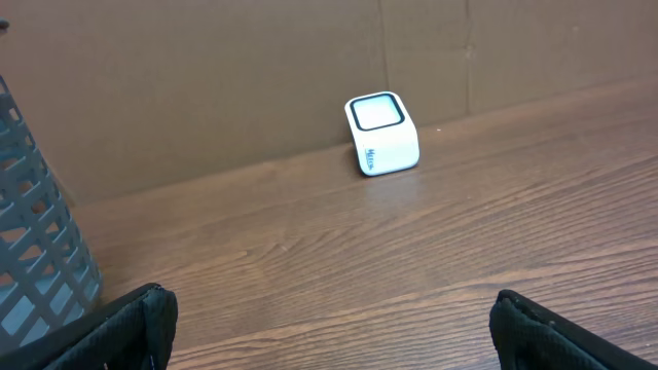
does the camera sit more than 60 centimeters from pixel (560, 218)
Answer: No.
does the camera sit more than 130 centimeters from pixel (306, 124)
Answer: No.
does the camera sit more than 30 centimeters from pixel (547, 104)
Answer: Yes.
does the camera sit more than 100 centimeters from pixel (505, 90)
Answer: No.
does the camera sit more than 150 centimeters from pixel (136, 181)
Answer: No.
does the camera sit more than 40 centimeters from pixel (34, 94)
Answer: Yes.
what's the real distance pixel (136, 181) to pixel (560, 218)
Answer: 67.6 centimeters.
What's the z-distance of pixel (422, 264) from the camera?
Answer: 32.9 centimeters.
